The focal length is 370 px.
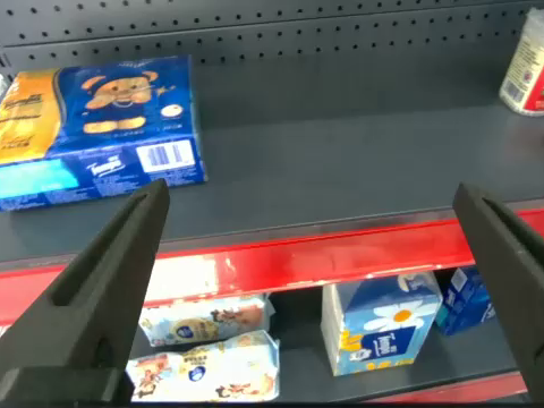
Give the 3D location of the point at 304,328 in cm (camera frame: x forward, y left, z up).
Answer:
(64.3, -5.6, -21.7)

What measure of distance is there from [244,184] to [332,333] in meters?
0.328

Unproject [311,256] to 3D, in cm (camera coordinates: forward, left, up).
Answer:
(25.8, -2.7, -3.7)

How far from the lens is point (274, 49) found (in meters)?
0.468

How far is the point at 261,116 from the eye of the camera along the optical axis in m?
0.379

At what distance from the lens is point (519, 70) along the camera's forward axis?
1.184ft

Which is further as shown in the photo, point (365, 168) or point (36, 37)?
point (36, 37)

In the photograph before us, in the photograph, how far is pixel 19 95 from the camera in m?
0.322

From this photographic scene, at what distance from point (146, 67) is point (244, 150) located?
0.121 m

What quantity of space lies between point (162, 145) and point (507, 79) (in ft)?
1.160

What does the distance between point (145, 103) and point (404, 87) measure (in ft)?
0.904

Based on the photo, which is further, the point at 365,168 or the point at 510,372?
the point at 510,372

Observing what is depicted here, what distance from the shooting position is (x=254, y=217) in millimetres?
276

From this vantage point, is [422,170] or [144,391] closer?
[422,170]

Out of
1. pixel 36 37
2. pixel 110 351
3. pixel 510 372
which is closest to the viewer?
pixel 110 351

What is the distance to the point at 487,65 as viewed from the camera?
0.440 metres

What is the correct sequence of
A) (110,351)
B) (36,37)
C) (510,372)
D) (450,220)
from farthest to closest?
(510,372)
(36,37)
(450,220)
(110,351)

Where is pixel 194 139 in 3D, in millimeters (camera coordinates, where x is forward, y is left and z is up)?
(272, 56, 46)

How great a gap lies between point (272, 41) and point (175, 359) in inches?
17.49

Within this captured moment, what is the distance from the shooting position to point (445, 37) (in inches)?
18.89

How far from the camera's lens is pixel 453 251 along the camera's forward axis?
0.265m

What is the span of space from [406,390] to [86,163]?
1.811 ft

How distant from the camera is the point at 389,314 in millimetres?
469
